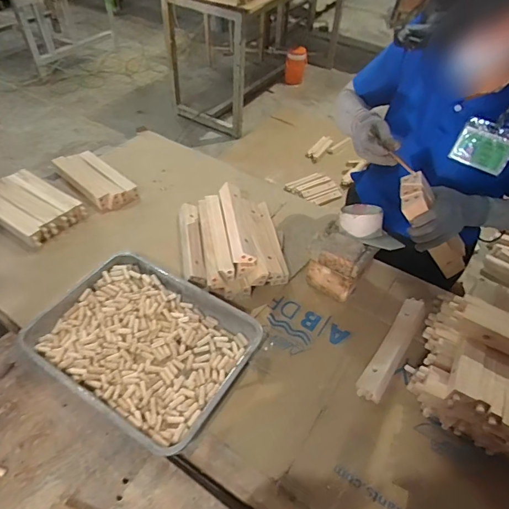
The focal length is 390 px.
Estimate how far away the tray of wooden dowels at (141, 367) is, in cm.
76.0
